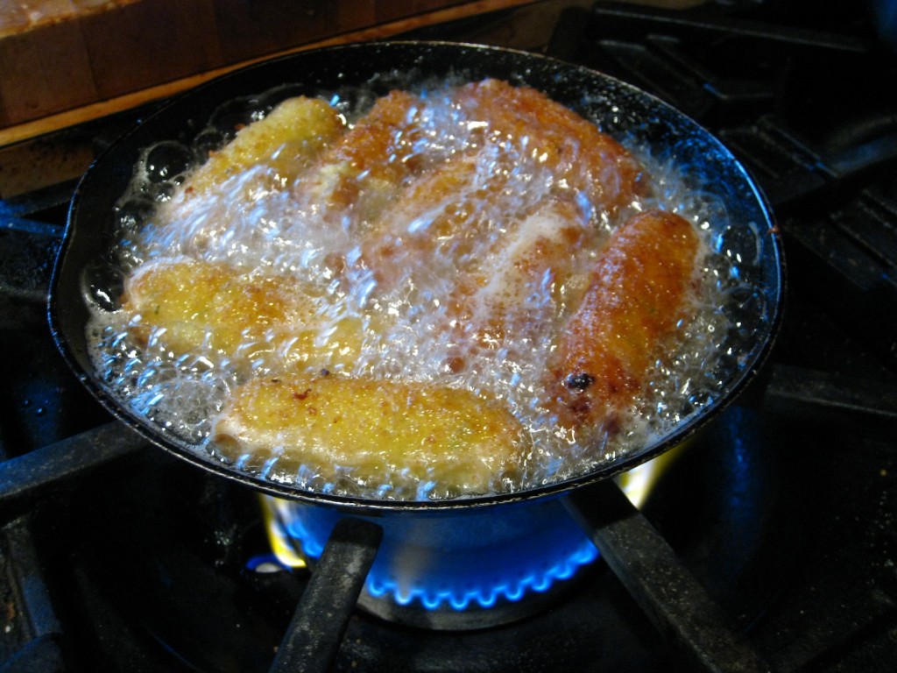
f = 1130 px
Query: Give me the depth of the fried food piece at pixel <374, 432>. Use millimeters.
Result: Roughly 354 millimeters from the viewpoint.
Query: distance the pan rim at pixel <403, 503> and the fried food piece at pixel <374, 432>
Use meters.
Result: Somewhere around 0.04 meters.
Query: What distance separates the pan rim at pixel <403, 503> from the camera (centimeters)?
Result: 32 centimeters, roughly.
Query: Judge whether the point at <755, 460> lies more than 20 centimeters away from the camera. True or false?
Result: true
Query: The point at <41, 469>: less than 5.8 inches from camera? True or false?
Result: false
